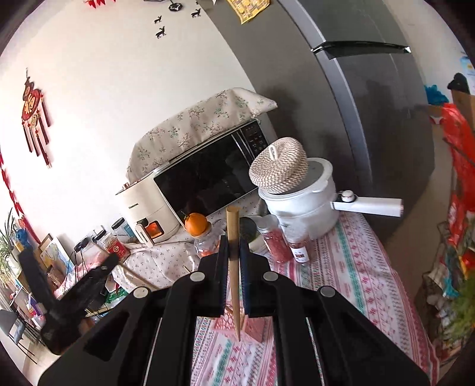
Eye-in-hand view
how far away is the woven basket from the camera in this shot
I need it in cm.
44.0
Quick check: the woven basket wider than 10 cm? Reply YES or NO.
YES
